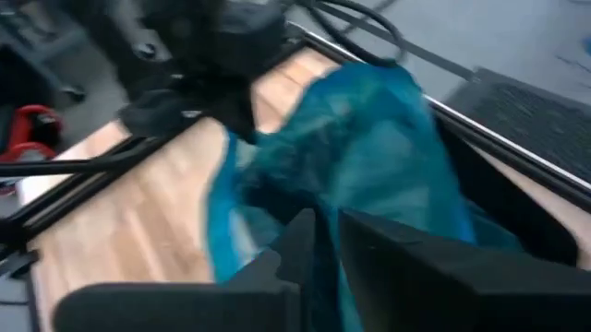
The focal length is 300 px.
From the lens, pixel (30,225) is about 582 mm away.
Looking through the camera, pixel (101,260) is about 523 mm away.
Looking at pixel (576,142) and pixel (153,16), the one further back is pixel (576,142).
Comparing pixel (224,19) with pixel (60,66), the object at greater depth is pixel (60,66).
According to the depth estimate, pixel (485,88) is 790 mm from the camera.
